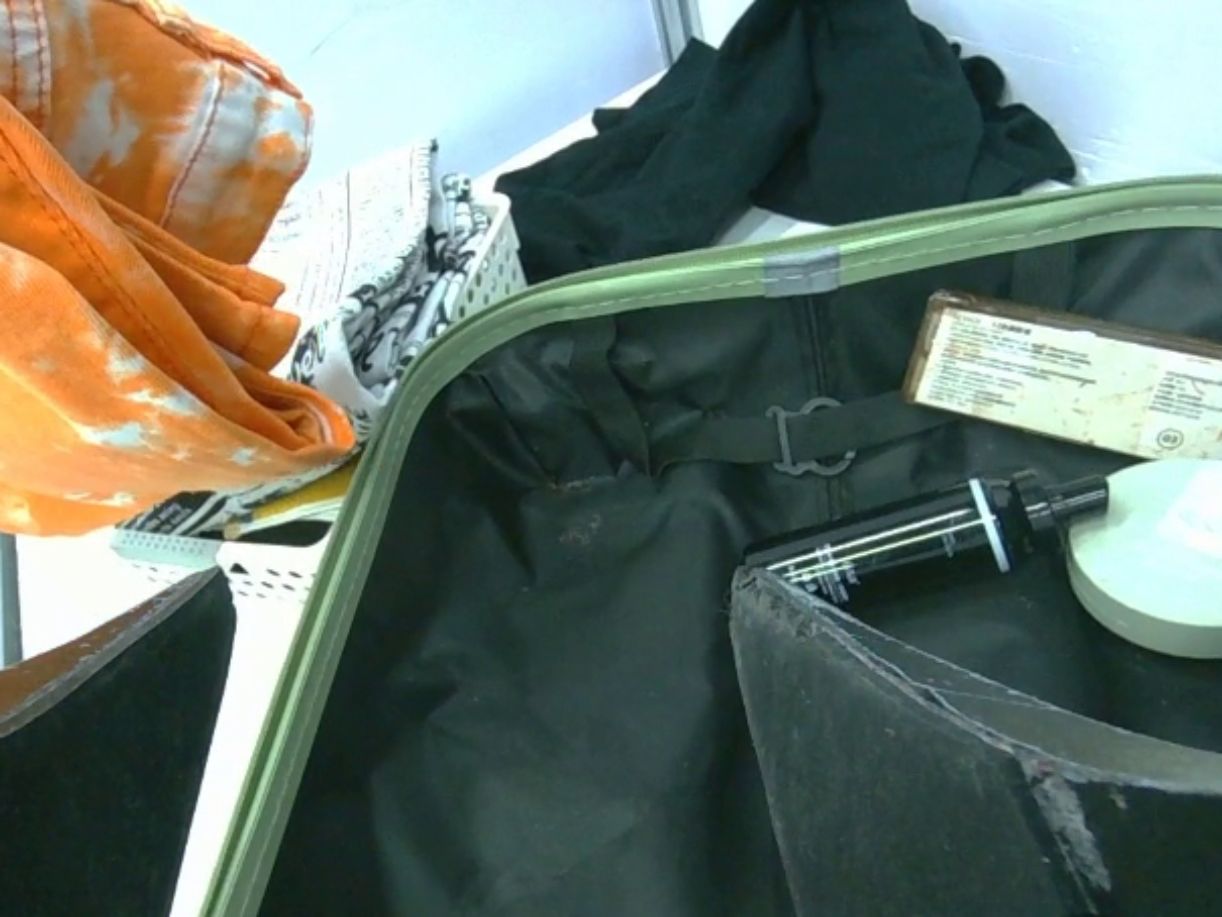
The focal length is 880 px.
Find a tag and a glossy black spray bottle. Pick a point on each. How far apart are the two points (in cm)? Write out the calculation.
Tag: pixel (1138, 392), depth ≈ 35.1 cm
Glossy black spray bottle: pixel (960, 534), depth ≈ 34.4 cm
Offset in the image plane ≈ 9.6 cm
Depth offset = 35.1 − 34.4 = 0.7 cm
Total distance = √(offset in the image plane² + depth offset²) = √(9.6² + 0.7²) = 9.6 cm
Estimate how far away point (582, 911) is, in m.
0.32
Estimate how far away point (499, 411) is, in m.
0.45
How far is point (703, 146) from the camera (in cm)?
57.3
